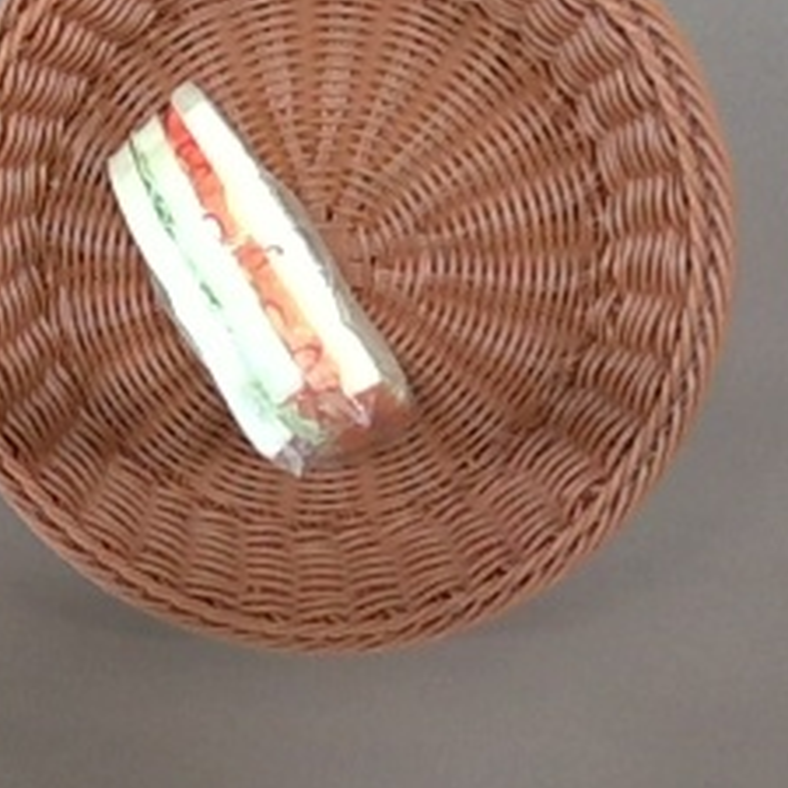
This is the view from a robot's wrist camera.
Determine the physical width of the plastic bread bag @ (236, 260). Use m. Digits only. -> 0.056
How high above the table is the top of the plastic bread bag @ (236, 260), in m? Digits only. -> 0.130
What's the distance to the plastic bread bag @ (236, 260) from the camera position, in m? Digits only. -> 0.462
